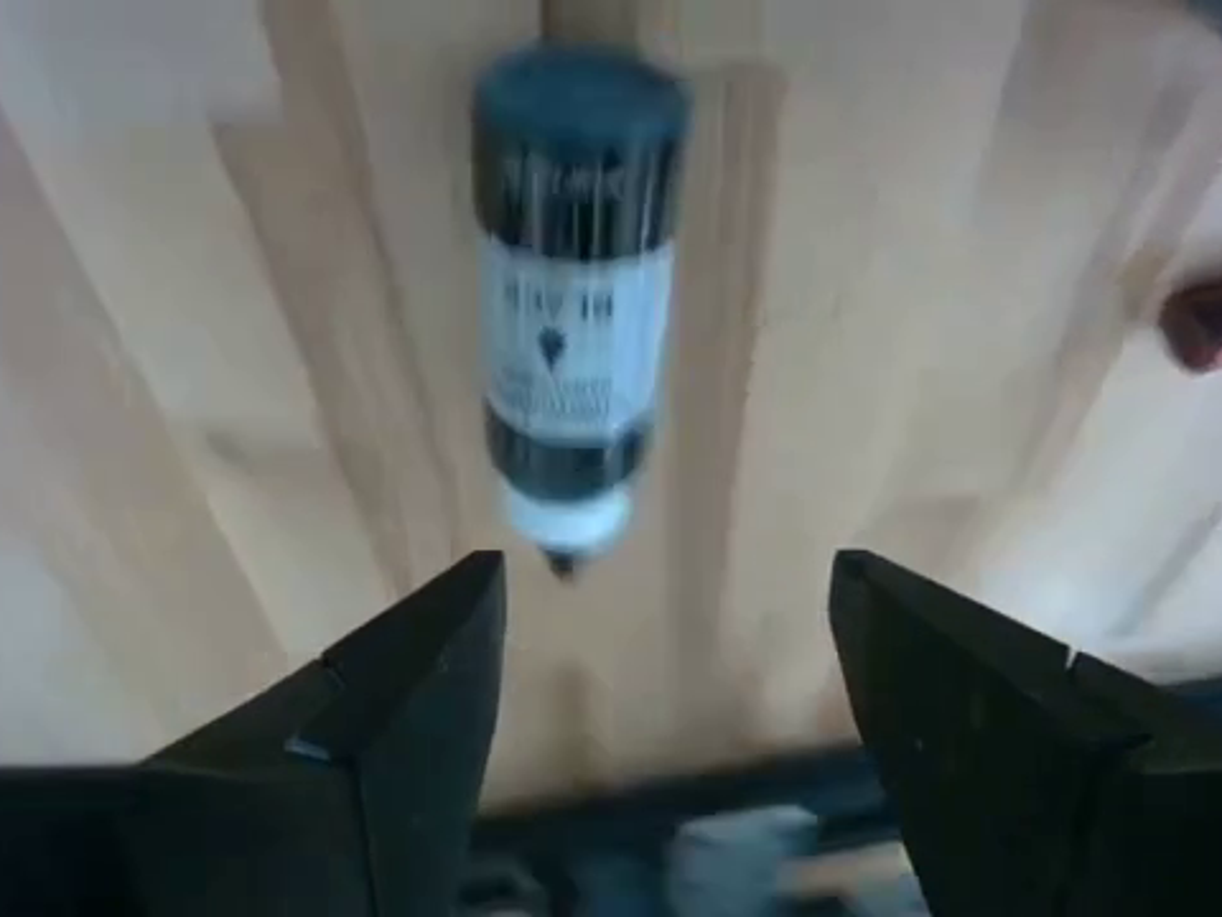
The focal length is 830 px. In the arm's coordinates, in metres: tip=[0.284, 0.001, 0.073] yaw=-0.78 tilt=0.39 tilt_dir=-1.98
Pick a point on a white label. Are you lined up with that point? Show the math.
White label: at (574, 332)
Where the gripper would land: (627, 367)
Gap right in the picture ≈ -0.009 m
Gap up in the picture ≈ 0.008 m
Picture right, in the arm's axes = (cos(yaw), sin(yaw)) = (cos(-0.78), sin(-0.78)) = (0.711, -0.703)
Picture up, in the arm's axes = (-sin(yaw), cos(yaw)) = (0.703, 0.711)
Move = gap right · picture right + gap up · picture up = -0.009 · (0.711, -0.703) + 0.008 · (0.703, 0.711) = (-0.001, 0.012) m
Goal = tip + move = (0.284, 0.001) + (-0.001, 0.012) = (0.283, 0.013) m
Length of the move = √((-0.001)² + 0.012²) = 0.012 m
Lined up (within 0.02 m)? 0.012 < 0.02, so yes
